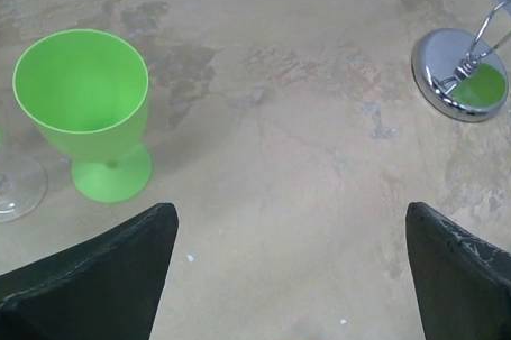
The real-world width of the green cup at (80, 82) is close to 3.1 inches.
